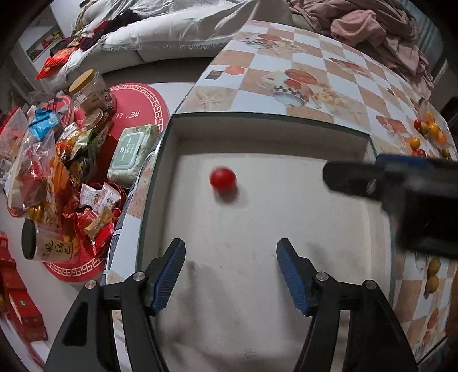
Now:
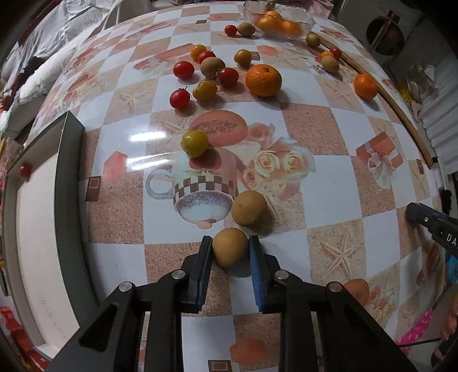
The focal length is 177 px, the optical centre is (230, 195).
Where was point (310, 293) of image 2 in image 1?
on the gripper
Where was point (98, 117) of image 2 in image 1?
hidden
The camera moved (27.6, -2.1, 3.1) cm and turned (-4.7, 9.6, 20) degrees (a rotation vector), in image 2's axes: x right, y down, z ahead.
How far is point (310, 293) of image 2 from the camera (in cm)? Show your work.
Match in image 1: it moves with the camera, so can't triangulate
Estimated depth ≈ 6.6 cm
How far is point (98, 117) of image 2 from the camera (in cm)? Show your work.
Match in image 1: hidden, so can't triangulate
Estimated depth ≈ 15.4 cm
